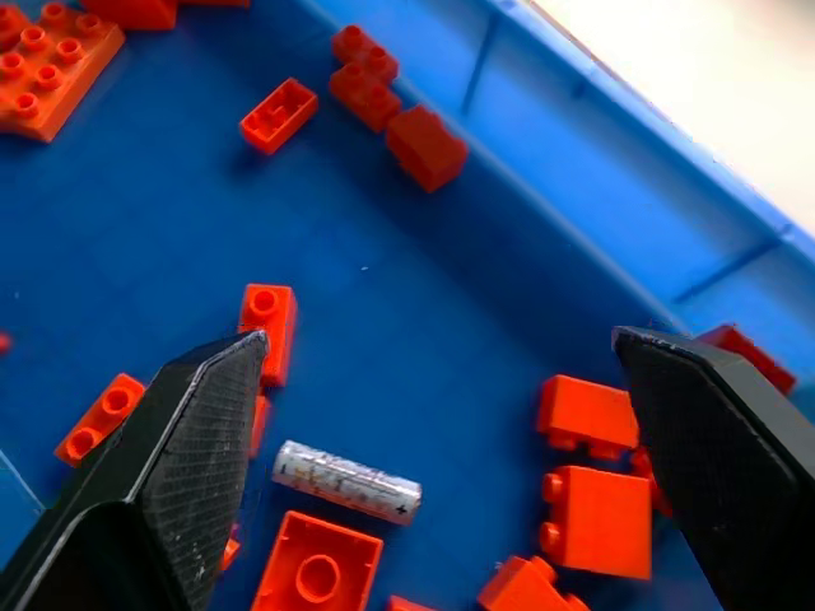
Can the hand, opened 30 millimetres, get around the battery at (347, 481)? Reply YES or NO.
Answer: YES
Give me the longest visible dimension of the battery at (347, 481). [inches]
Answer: 1.8 inches
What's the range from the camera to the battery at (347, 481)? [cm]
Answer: 14.7 centimetres
